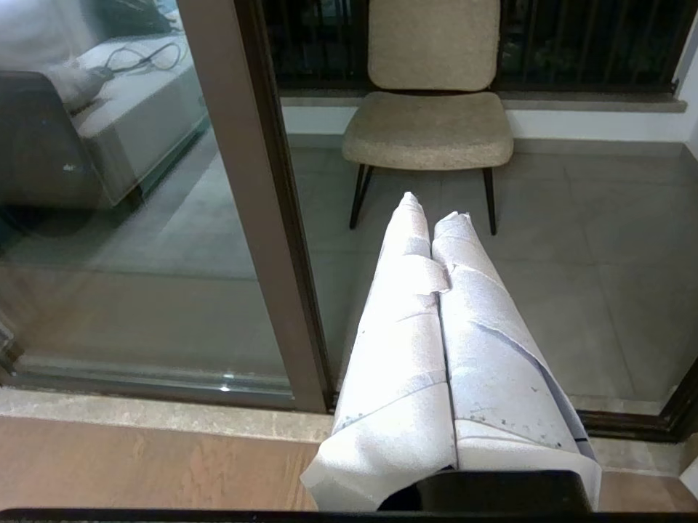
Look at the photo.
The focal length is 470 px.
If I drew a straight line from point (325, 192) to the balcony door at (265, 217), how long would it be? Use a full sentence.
The real-world distance between point (325, 192) and the balcony door at (265, 217) is approximately 50.5 in.
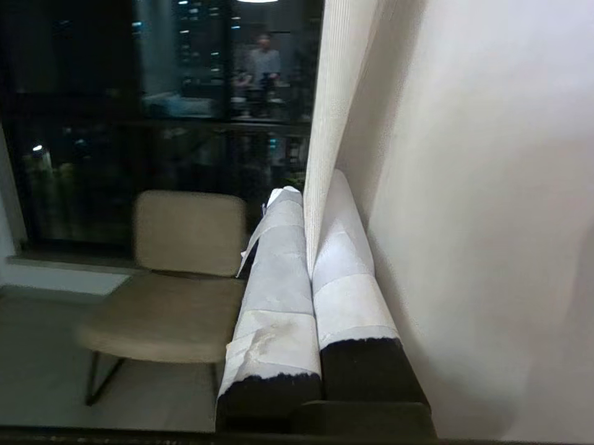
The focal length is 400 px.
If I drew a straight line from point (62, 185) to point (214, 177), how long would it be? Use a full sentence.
The real-world distance between point (62, 185) and point (214, 177) is approximately 34.2 in.
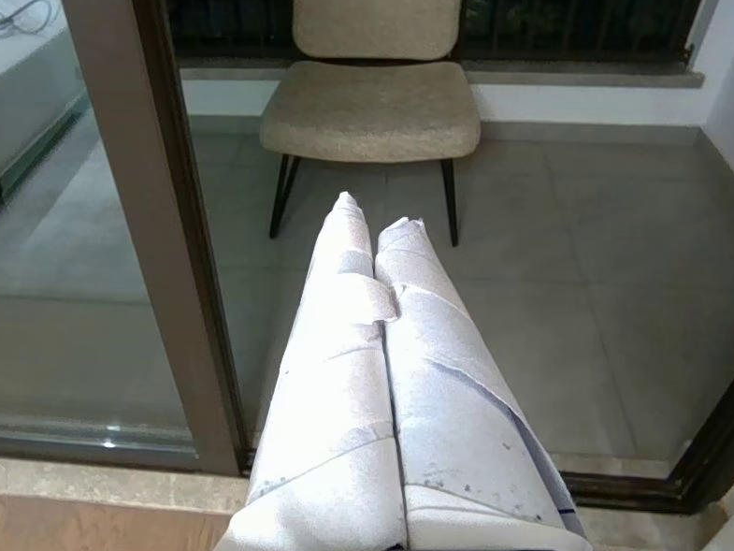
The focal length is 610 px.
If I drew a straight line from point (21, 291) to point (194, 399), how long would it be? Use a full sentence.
The real-world distance between point (21, 291) and point (194, 399) is approximately 13.9 in.
